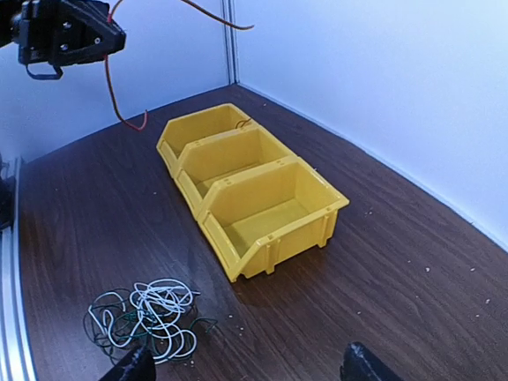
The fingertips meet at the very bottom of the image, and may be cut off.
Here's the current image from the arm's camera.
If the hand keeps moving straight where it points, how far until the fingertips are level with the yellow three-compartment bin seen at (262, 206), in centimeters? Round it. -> Approx. 37 cm.
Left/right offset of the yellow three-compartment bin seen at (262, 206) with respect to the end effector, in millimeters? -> Approximately 26 mm right.
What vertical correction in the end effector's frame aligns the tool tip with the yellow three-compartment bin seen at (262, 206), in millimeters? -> Move 109 mm down.
